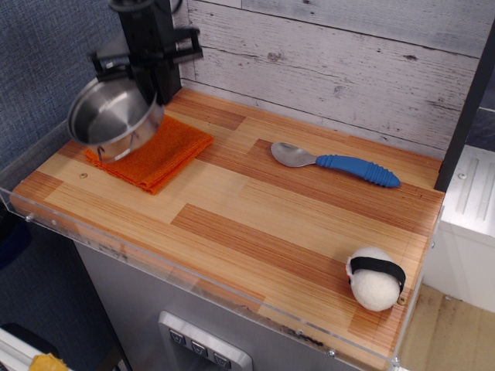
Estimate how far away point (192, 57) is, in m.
0.443
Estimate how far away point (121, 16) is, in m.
0.384
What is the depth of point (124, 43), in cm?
42.2
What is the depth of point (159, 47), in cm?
41.6
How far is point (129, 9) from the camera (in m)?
0.374
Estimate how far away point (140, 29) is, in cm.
39.8
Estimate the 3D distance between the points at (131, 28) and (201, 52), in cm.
7.2
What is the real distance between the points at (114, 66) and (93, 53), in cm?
2.2
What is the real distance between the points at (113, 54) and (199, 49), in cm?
7.9
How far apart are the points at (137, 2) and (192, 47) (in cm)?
7.6
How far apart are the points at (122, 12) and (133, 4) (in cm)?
1.1
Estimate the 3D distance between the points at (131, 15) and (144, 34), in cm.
2.0
